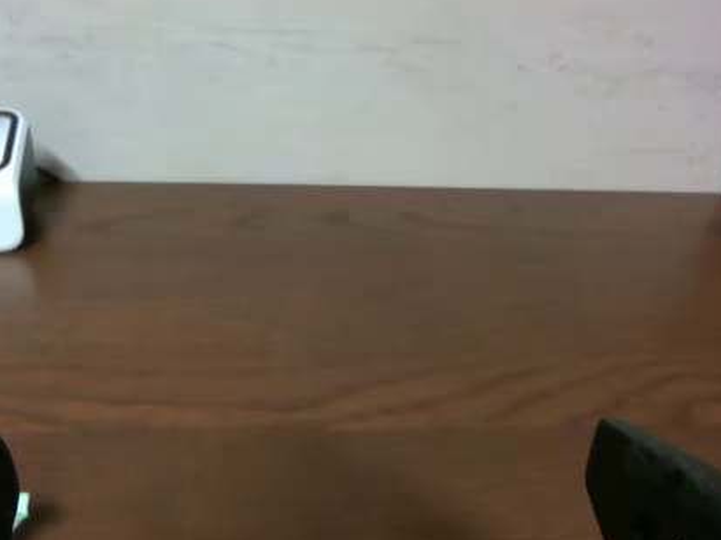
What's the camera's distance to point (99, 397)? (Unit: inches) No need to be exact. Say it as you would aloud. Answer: twelve inches
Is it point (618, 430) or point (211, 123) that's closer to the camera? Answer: point (618, 430)
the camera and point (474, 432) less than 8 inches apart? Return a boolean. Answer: false
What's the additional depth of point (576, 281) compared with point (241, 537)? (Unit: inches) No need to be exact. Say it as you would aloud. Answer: nine inches
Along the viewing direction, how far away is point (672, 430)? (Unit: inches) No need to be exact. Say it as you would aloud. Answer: fourteen inches
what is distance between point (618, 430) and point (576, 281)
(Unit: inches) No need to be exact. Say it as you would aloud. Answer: seventeen inches
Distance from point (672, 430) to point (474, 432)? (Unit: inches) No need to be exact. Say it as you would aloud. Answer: five inches
